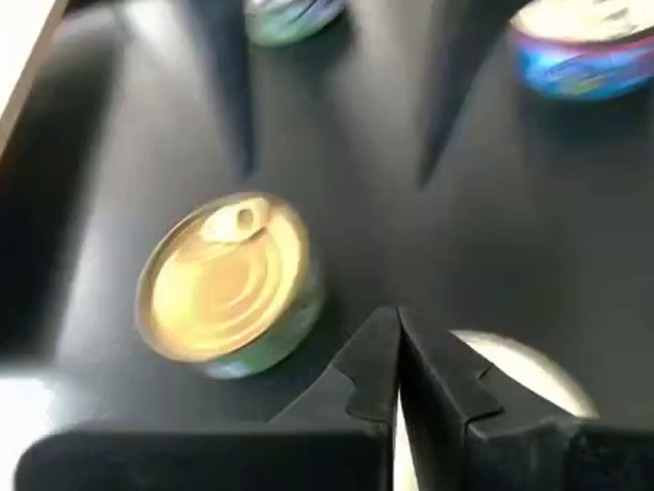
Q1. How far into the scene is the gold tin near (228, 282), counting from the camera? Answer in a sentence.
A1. Looking through the camera, the gold tin near (228, 282) is about 22.1 cm away.

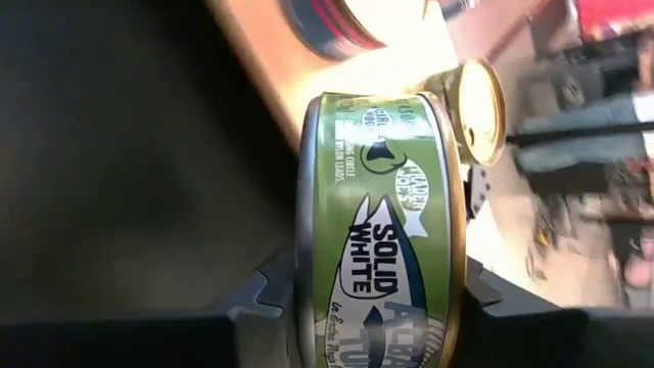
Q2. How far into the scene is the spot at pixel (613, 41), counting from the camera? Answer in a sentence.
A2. Looking through the camera, the spot at pixel (613, 41) is about 279.2 cm away.

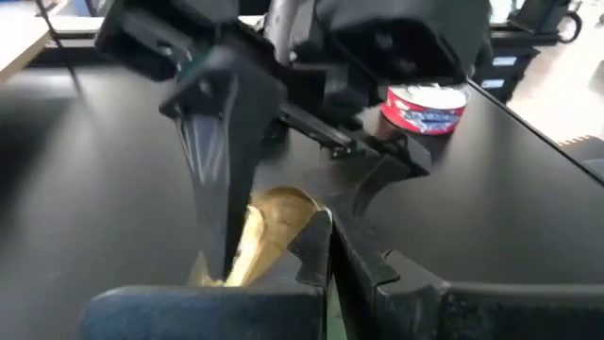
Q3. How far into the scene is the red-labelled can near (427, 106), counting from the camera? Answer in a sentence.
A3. Looking through the camera, the red-labelled can near (427, 106) is about 29.7 cm away.

